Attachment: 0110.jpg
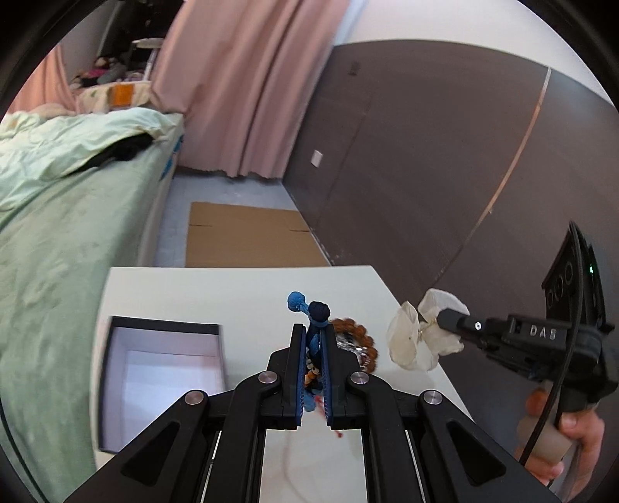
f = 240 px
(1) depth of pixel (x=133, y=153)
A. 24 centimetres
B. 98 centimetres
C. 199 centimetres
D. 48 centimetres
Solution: D.
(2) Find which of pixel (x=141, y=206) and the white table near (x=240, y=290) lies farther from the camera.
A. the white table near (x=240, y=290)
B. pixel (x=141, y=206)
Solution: B.
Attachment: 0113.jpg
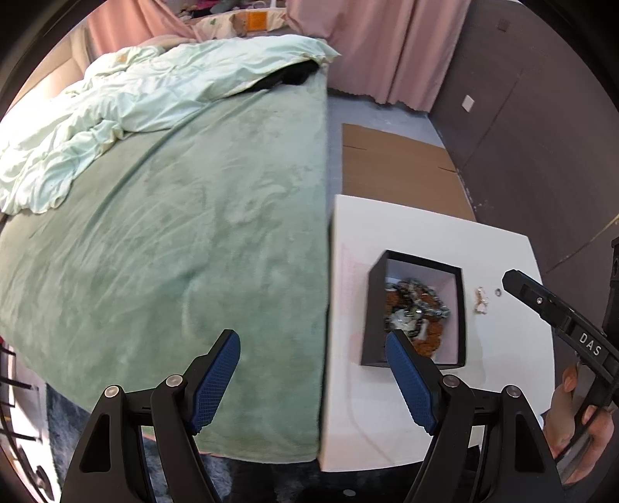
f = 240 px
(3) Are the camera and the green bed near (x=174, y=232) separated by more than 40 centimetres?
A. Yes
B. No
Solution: B.
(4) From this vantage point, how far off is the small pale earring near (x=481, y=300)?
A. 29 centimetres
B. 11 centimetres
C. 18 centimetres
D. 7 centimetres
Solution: A.
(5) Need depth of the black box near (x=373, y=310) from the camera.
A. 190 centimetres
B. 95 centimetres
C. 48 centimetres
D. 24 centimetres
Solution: D.
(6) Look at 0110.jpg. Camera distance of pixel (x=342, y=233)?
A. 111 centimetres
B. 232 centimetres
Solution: A.
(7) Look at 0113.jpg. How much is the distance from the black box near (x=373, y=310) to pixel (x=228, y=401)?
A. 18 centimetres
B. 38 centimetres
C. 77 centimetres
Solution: A.
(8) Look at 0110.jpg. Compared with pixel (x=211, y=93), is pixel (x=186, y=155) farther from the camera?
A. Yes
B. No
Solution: A.
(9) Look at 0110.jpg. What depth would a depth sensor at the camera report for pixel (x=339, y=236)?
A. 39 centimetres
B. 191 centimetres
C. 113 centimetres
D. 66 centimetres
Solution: C.
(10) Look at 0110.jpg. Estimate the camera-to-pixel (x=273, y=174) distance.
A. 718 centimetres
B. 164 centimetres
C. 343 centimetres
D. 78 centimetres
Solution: B.
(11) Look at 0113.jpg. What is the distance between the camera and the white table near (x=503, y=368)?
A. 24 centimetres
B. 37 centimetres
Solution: A.
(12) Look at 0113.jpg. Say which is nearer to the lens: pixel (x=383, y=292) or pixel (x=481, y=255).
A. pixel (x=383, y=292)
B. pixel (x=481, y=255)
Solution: A.
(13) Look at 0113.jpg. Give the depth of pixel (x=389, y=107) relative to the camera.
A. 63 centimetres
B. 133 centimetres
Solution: B.
